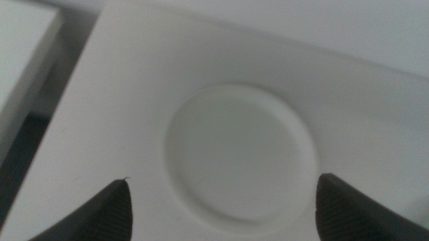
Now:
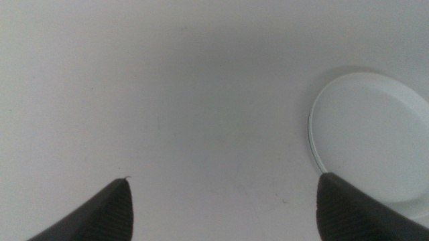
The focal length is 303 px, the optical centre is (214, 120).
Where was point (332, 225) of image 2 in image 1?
on the gripper
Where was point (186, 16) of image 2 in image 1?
[292, 96]
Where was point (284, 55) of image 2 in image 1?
[383, 161]
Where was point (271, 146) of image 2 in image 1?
out of view
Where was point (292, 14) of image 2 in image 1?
[397, 118]
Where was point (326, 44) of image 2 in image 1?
[428, 160]
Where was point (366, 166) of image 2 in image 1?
out of view
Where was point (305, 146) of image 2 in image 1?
out of view
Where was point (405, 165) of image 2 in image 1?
out of view
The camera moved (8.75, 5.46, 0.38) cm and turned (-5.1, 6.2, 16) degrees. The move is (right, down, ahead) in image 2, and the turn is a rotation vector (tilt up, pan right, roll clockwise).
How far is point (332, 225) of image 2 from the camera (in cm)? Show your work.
In image 1: it moves with the camera, so can't triangulate
Estimated depth: about 10.5 cm
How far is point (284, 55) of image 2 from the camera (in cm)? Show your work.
In image 1: (383, 161)
Lens distortion: small
Corrected for the turn = (383, 161) rotated by (5.1, -6.2, -16) degrees = (343, 92)
Shift in x = 343 - 284 = 59 px
Pixels from centre = 343 - 214 = 129 px
Depth = (focal length * move right - pixels from centre * move ahead) / shift = (303 * 8.75 - 129 * 0.38) / 59 = (2651.25 - 49.02) / 59 = 2602.23 / 59 = 44.1 cm
